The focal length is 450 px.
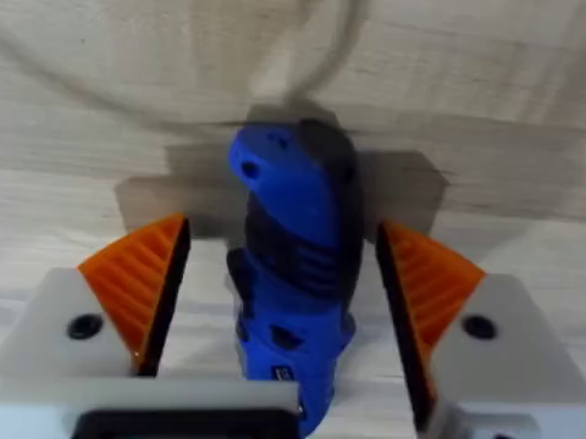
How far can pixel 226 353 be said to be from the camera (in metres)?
0.27

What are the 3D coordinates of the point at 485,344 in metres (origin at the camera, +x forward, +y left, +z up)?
(0.104, -0.043, -0.028)

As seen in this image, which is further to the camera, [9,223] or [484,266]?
[484,266]

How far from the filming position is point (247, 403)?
0.11 metres

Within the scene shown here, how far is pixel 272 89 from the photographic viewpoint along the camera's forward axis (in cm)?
16.4

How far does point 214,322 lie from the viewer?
0.831 ft

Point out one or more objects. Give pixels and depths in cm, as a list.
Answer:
- screwdriver (291, 255): 16.8 cm

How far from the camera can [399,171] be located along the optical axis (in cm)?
18.9

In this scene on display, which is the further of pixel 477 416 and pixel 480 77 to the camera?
pixel 480 77

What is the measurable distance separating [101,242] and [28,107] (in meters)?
0.07

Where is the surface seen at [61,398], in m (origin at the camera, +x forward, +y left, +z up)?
(0.118, 0.062, -0.048)

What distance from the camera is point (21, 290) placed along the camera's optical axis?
0.23 metres

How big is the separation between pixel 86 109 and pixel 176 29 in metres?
0.05

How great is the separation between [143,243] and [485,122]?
5.64 inches

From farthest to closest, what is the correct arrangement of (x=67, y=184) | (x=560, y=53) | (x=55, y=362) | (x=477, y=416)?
1. (x=67, y=184)
2. (x=560, y=53)
3. (x=55, y=362)
4. (x=477, y=416)

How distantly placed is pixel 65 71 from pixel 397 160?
0.13 meters

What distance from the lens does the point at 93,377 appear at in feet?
0.41

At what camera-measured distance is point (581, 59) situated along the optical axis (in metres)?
0.16
